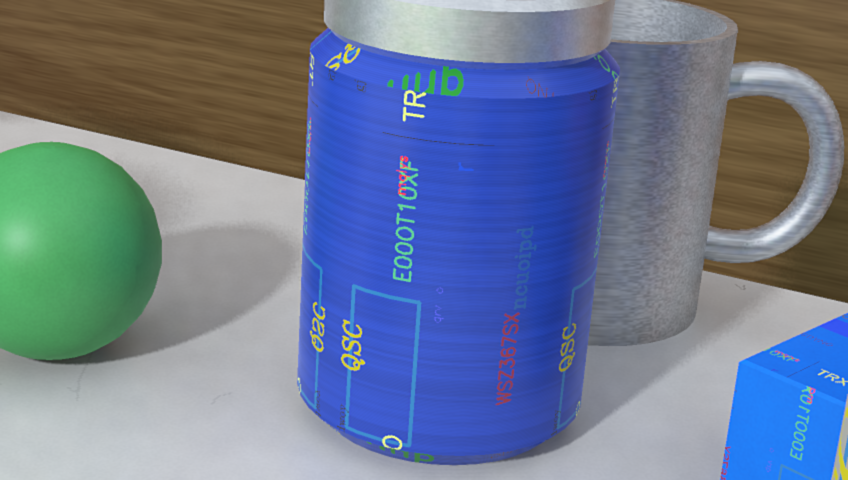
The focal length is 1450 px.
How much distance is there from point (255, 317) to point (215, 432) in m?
0.069

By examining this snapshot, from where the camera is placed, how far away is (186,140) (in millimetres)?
961

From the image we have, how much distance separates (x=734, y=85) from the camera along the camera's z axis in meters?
0.416

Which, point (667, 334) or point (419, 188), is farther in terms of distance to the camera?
point (667, 334)

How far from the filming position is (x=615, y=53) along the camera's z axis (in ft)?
1.264

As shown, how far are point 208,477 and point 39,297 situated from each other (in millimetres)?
63

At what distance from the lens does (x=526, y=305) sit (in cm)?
33.0

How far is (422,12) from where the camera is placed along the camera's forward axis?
30.6 cm

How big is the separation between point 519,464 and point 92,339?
0.113 meters

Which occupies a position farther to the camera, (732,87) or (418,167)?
(732,87)

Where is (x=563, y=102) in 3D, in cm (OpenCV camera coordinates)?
(3.0, -3.0, 31.5)

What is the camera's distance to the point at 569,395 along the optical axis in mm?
352

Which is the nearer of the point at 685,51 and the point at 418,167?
the point at 418,167

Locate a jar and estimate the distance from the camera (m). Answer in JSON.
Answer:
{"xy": [453, 221], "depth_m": 0.318}

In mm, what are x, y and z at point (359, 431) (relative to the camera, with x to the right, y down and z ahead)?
(-15, 45, 343)

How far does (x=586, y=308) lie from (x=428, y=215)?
0.175ft

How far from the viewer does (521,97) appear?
31.0cm

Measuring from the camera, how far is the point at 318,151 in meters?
0.333
